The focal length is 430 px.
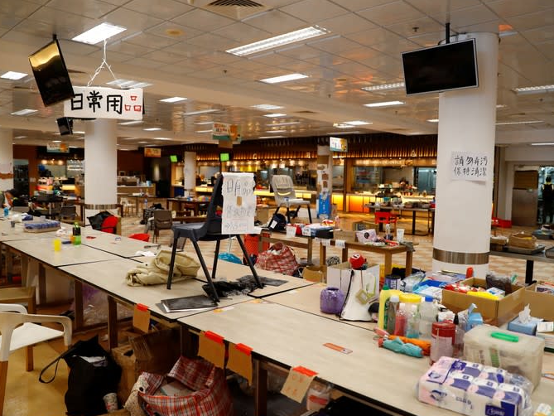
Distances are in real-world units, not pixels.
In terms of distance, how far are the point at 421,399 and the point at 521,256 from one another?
444cm

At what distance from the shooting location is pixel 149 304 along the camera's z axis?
9.06ft

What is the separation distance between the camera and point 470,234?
513 cm

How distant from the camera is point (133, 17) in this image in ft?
15.8

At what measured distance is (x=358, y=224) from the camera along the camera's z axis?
7150 mm

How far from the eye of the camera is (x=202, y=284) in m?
3.31

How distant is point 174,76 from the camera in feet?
24.5

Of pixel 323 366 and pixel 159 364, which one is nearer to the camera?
pixel 323 366

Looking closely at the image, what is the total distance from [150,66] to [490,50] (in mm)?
4920

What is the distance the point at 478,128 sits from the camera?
5.03 meters

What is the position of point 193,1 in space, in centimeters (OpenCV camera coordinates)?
(-82, -203, 425)

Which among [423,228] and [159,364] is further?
[423,228]

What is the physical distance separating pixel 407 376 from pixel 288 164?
66.5ft

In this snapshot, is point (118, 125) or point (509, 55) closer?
point (509, 55)

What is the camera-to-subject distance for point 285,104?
30.6 ft

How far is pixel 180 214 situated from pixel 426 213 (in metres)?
9.91

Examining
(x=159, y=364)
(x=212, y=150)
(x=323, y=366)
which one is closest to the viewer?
(x=323, y=366)

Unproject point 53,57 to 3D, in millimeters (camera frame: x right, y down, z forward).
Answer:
(-2616, -1759, 5073)

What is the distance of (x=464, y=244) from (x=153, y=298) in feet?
12.5

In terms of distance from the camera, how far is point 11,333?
2.92 metres

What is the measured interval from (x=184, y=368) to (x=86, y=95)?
3.97 meters

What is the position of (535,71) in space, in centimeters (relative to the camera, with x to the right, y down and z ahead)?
(400, -211, 667)

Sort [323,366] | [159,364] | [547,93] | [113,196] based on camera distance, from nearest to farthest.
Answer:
[323,366], [159,364], [547,93], [113,196]
